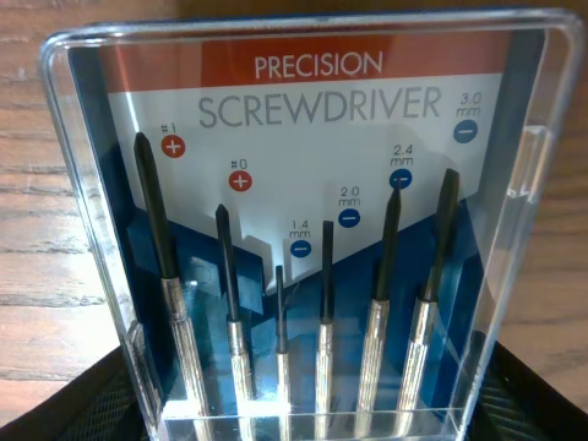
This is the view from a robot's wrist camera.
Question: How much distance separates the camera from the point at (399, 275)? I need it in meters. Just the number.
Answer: 0.068

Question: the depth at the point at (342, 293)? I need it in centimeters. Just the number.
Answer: 6.9

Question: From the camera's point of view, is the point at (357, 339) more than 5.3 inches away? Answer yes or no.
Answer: No

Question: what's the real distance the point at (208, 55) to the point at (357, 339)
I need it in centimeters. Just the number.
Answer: 5.3

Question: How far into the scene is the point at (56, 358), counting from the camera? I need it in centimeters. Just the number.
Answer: 12.1

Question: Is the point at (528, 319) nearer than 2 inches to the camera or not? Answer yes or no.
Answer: No

